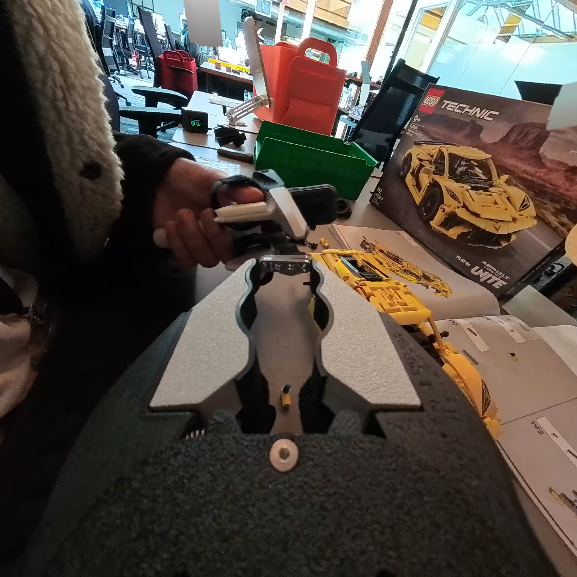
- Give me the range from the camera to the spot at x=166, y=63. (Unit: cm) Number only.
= 236.4
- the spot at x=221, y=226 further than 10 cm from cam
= Yes.
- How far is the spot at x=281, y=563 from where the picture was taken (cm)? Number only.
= 3.7
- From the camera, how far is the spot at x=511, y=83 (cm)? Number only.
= 351.2
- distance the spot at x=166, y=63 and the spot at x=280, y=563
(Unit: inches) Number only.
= 135.4
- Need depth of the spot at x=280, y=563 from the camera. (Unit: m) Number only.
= 0.037
